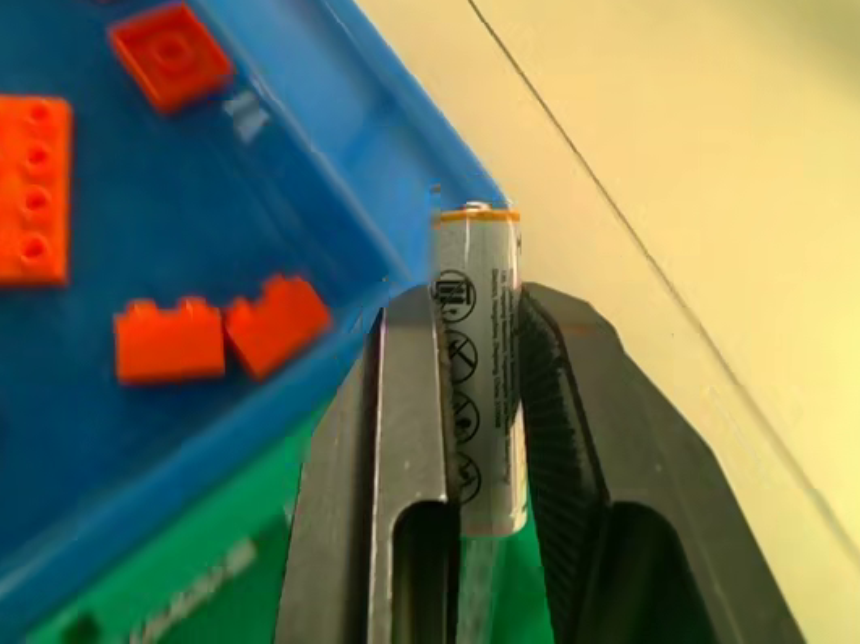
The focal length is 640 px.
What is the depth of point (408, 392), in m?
0.069
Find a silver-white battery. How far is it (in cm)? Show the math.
Pixel: (473, 368)
Endpoints: (475, 204), (484, 537)
Span in the image = √((484 − 475)² + (537 − 204)²) = 333 px
Actual span ≈ 4.9 cm
Depth = focal length × actual span / span in the image = 640 × 4.9 / 333 = 9.4 cm
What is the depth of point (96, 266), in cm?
19.7
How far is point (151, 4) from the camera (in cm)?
23.1
